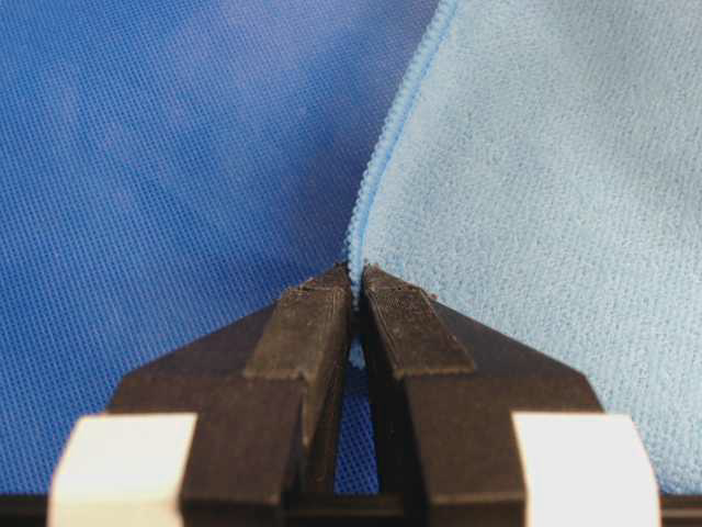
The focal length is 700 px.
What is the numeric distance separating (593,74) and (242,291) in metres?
0.110

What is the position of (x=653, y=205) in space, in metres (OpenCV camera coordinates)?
(0.081, -0.014, 0.178)

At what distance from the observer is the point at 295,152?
18.9 cm

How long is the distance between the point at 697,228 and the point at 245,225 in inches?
4.53

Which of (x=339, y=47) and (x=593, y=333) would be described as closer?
(x=593, y=333)

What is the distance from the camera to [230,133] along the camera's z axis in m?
0.191

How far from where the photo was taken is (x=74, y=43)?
20.3 centimetres

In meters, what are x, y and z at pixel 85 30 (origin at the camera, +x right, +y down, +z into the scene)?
(-0.075, -0.067, 0.205)

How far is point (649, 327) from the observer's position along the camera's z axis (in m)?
0.171

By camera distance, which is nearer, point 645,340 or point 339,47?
point 645,340

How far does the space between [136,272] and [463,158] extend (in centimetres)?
8.9

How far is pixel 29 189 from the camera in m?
0.184

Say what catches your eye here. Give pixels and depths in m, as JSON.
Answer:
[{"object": "towel", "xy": [548, 220], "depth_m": 0.178}]

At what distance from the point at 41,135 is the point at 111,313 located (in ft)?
0.188

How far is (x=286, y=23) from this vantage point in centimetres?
20.6

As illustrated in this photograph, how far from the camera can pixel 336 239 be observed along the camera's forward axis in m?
0.184

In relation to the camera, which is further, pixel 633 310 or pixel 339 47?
pixel 339 47

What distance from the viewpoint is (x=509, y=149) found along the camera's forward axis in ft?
0.601
